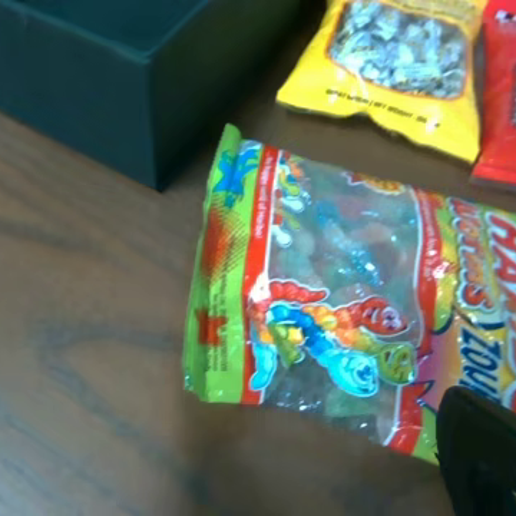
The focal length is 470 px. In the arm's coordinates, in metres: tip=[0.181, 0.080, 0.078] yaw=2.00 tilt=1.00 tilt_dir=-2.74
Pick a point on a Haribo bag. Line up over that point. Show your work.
Haribo bag: at (394, 323)
Where the gripper would land: (195, 481)
Offset right in the image ≈ 0.076 m
Offset up in the image ≈ 0.053 m
Image right, in the arm's axes = (cos(yaw), sin(yaw)) = (cos(2.00), sin(2.00)) = (-0.416, 0.909)
Image up, in the arm's axes = (-sin(yaw), cos(yaw)) = (-0.909, -0.416)
Move = offset right × image right + offset up × image up = 0.076 × (-0.416, 0.909) + 0.053 × (-0.909, -0.416) = (-0.080, 0.047) m
New position = tip + move = (0.181, 0.080) + (-0.080, 0.047) = (0.101, 0.127) m
Length of the move = √((-0.080)² + 0.047²) = 0.093 m
Lined up to begin with (within 0.02 m)? 0.093 ≥ 0.02, so no
